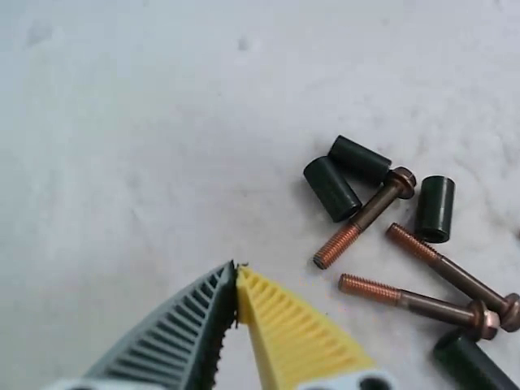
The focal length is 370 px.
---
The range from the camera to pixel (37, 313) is 7.8 inches.
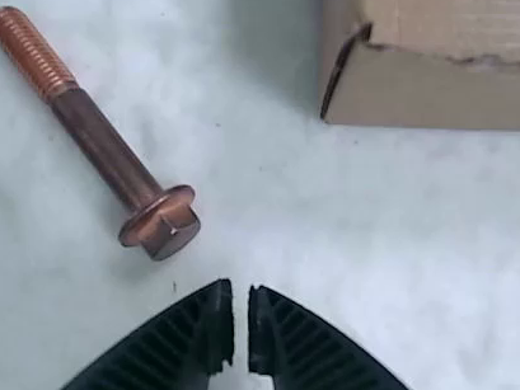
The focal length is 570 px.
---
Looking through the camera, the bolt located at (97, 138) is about 5.9 inches away.
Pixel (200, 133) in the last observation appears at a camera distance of 6.5 inches.
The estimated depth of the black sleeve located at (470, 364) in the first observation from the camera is 6.8 inches.
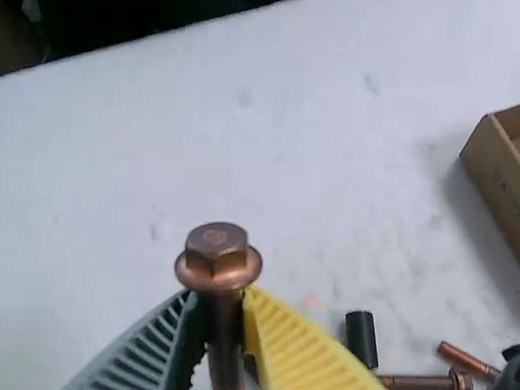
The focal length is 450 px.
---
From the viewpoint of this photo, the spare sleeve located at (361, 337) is 11.2 inches away.
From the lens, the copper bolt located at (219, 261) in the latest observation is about 4.3 inches away.
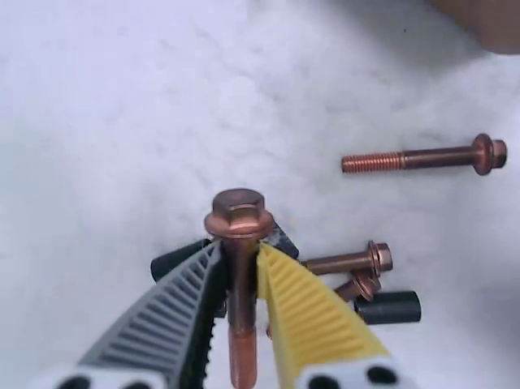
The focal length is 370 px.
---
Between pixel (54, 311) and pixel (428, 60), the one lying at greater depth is pixel (54, 311).
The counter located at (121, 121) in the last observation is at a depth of 7.5 inches.
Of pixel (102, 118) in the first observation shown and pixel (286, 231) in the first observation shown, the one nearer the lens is pixel (286, 231) in the first observation shown.
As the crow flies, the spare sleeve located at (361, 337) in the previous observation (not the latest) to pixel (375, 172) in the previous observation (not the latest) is 5.1 inches.
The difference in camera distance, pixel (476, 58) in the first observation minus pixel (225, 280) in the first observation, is 5.6 inches.
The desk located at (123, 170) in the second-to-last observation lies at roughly 14.6 inches from the camera.
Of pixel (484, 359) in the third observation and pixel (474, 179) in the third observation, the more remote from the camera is pixel (474, 179) in the third observation.
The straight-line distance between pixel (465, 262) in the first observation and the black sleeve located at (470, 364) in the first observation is 2.1 inches.
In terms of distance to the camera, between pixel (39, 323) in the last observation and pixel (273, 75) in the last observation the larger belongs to pixel (39, 323) in the last observation.
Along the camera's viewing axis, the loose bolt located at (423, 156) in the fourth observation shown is 7.1 inches out.
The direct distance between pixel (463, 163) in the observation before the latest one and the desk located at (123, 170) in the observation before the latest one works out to 10.7 inches.
